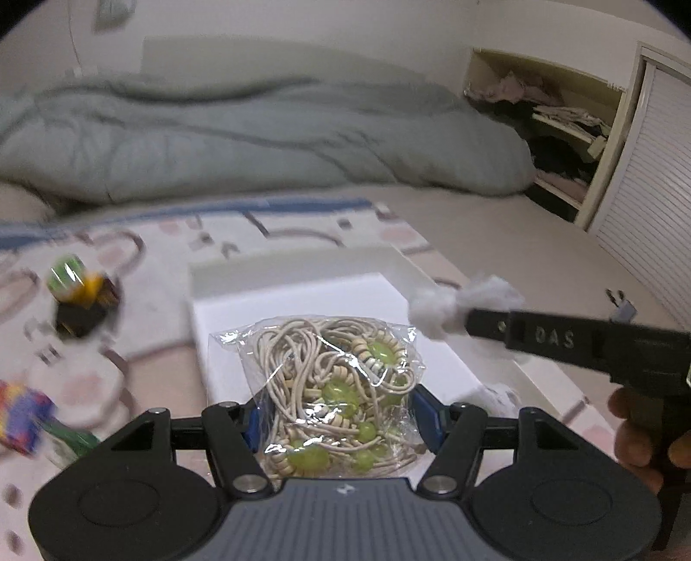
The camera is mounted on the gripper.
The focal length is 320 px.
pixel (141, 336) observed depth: 29 cm
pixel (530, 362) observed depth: 35 cm
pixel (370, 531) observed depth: 5 cm
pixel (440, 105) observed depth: 104 cm
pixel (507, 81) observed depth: 105 cm
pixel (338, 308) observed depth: 39 cm
